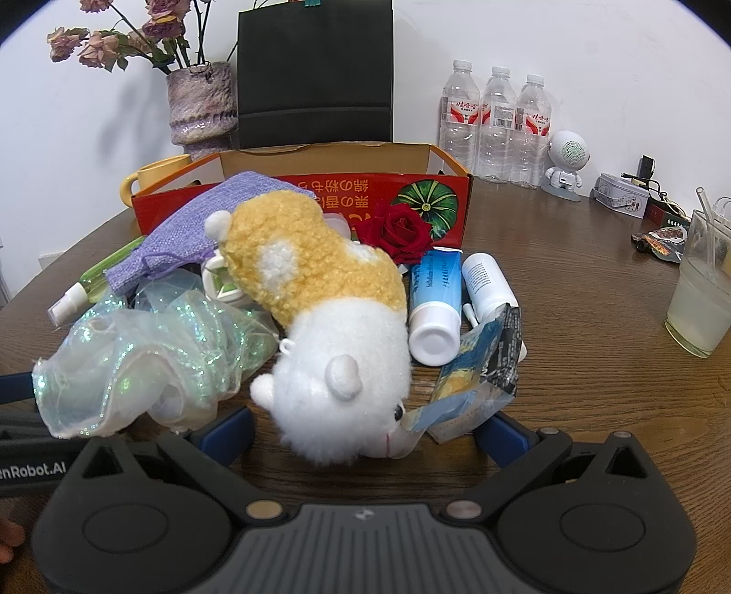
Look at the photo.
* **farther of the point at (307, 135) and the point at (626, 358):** point at (307, 135)
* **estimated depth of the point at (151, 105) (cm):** 51.8
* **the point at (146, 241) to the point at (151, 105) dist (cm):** 62.7
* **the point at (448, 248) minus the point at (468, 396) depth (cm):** 17.3
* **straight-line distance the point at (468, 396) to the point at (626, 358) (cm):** 16.2
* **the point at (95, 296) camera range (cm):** 22.1
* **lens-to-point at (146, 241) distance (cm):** 19.8
